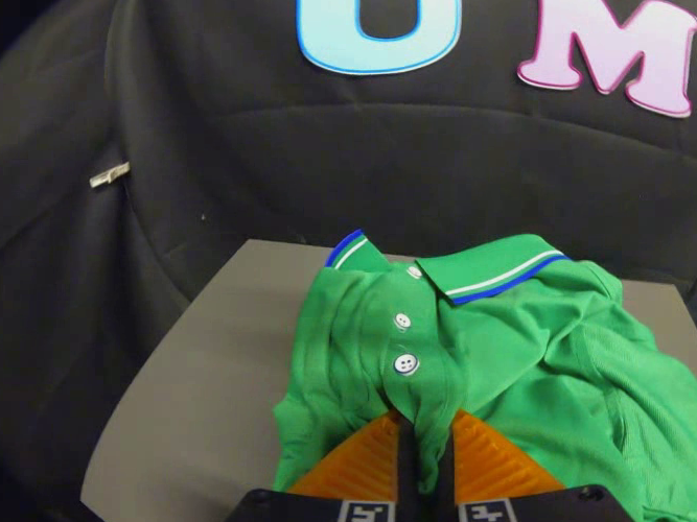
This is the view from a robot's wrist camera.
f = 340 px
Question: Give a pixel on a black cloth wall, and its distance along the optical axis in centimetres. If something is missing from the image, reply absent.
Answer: (400, 165), 63.9 centimetres

